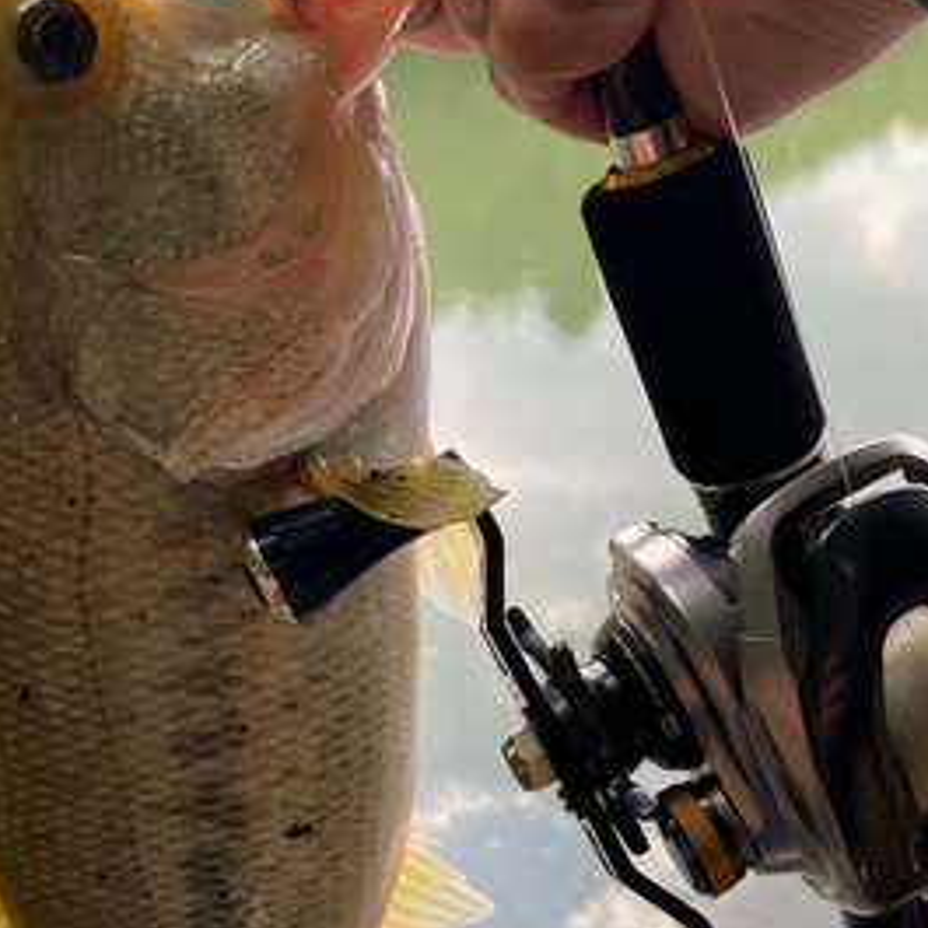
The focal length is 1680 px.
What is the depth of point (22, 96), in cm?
30.0
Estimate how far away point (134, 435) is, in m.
0.313
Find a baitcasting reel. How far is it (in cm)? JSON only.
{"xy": [772, 719], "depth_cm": 25.0}
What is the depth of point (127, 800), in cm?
33.3
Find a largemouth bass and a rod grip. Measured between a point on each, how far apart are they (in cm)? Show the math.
Largemouth bass: at (124, 534), depth ≈ 31.9 cm
Rod grip: at (709, 320), depth ≈ 28.3 cm
Gap in the image plane ≈ 11.2 cm
Depth gap = 31.9 − 28.3 = 3.6 cm
Straight-line distance = √(gap in the image plane² + depth gap²) = √(11.2² + 3.6²) = 11.8 cm
